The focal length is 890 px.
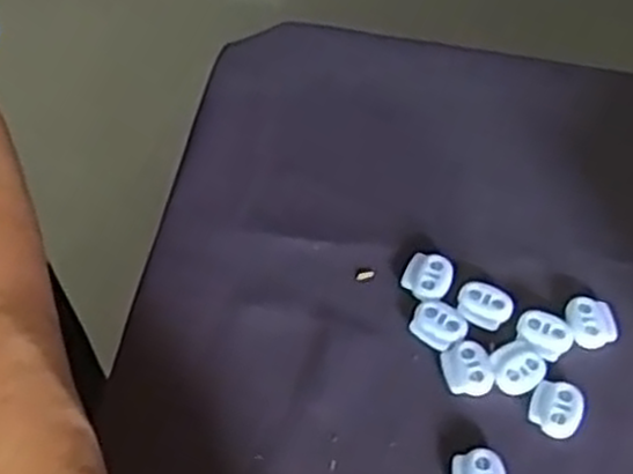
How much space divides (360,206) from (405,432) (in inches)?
4.17

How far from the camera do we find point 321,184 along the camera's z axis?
401 mm

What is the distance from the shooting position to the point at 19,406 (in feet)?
0.844

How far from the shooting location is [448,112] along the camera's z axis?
1.405 feet

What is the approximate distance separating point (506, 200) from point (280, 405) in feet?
0.469

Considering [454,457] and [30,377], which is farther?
[454,457]

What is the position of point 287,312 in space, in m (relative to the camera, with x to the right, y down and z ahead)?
(-0.012, 0.031, 0.368)

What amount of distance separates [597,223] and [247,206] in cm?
15.6

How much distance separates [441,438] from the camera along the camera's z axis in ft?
1.103

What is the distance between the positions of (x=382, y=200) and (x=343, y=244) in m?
0.031

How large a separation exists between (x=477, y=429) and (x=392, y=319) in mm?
56

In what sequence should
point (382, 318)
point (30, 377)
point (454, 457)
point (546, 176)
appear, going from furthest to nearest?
point (546, 176)
point (382, 318)
point (454, 457)
point (30, 377)

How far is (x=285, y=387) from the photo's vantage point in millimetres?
350

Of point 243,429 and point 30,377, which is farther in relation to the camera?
point 243,429

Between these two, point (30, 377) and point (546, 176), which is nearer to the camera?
point (30, 377)

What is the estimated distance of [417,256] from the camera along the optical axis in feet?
1.238

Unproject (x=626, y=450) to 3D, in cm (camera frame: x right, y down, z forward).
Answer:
(11.8, 8.1, 33.7)

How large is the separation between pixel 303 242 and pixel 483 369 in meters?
0.093

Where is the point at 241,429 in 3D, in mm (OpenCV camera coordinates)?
(-28, 73, 339)

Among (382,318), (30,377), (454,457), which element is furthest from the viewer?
(382,318)

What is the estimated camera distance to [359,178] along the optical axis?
1.327 ft

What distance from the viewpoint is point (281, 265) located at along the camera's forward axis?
14.94 inches

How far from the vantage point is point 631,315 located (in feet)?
1.204
